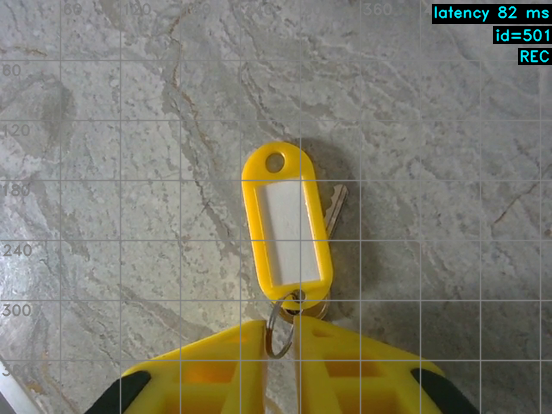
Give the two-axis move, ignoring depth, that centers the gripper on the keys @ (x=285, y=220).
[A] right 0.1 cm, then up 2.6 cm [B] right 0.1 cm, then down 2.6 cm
A
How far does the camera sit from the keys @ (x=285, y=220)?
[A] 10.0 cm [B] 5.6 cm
A
